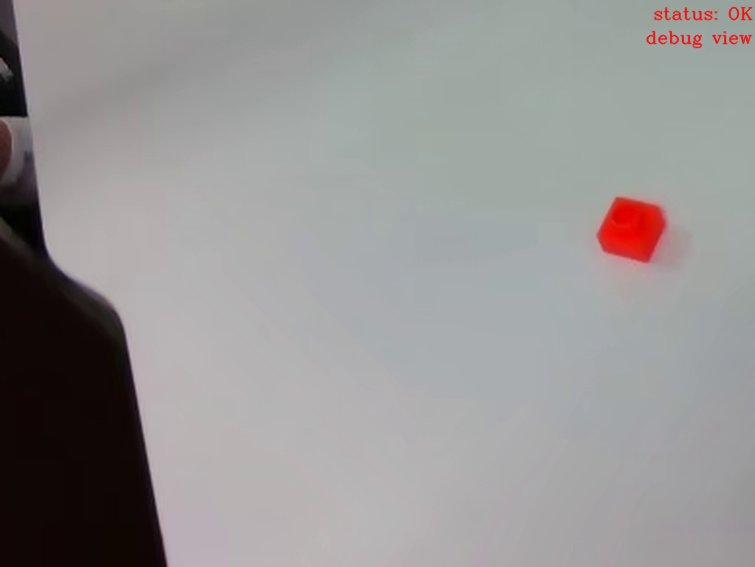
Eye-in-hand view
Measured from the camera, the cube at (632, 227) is 36cm away.
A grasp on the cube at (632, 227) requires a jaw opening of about 2cm.
